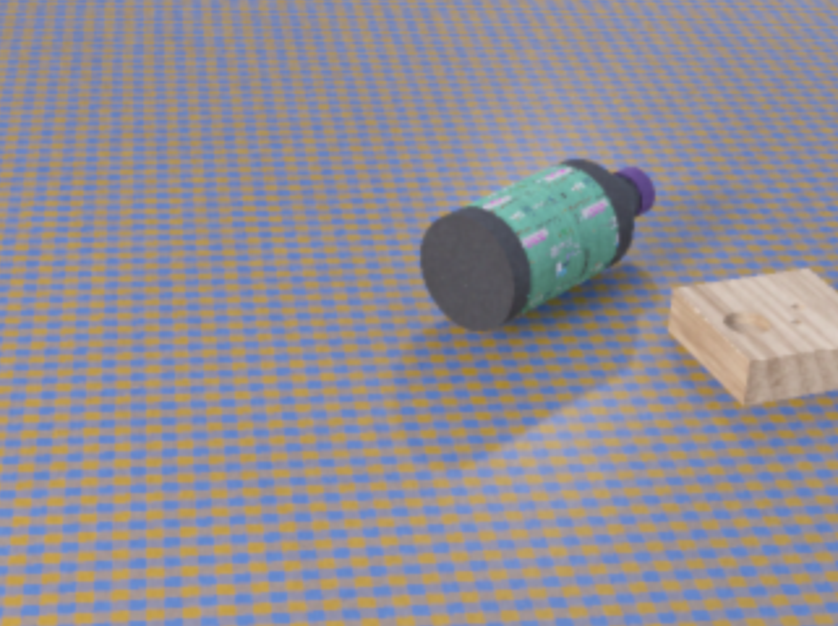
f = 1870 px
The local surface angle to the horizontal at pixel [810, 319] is 2°.
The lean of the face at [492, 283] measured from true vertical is 0°.
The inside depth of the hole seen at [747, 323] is 0.007 metres.
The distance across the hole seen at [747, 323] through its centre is 0.025 metres.
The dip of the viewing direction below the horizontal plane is 28°.
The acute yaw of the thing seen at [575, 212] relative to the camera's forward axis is 41°.
